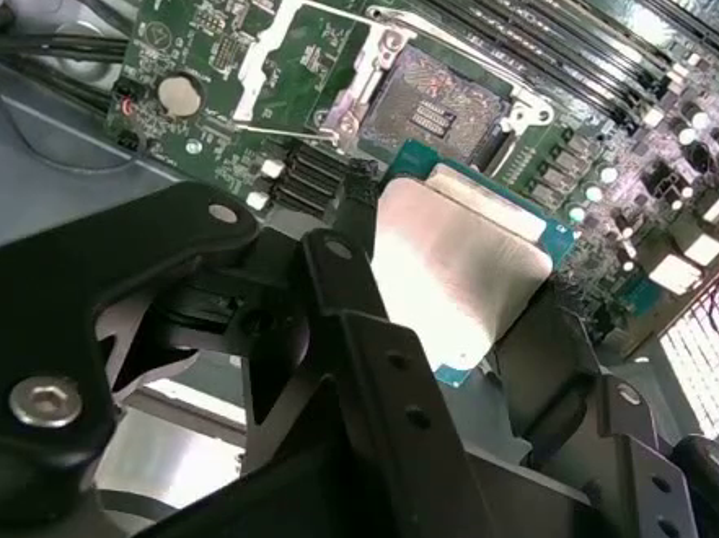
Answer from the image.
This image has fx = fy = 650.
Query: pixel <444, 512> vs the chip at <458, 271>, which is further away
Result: The chip at <458, 271>.
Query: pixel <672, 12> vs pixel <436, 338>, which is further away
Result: Pixel <672, 12>.
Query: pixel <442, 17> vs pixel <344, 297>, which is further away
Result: Pixel <442, 17>.
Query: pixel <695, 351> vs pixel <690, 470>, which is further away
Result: Pixel <695, 351>.
